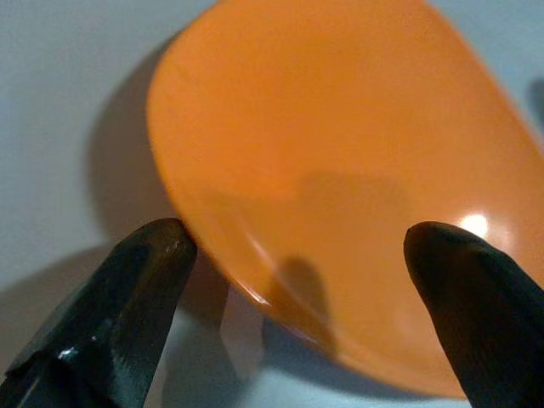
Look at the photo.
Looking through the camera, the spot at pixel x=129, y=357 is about 0.065 m away.
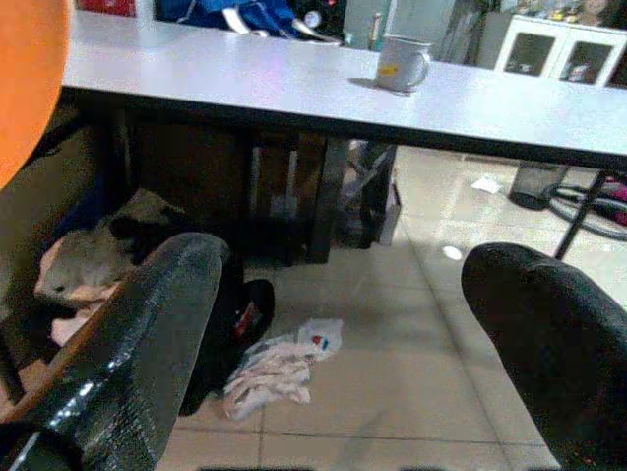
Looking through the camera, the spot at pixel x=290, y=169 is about 1.246 m away.
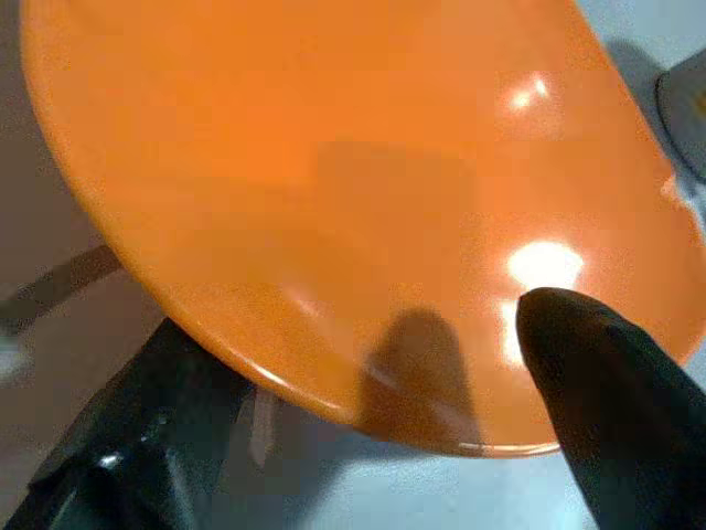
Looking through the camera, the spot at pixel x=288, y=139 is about 0.103 m away.
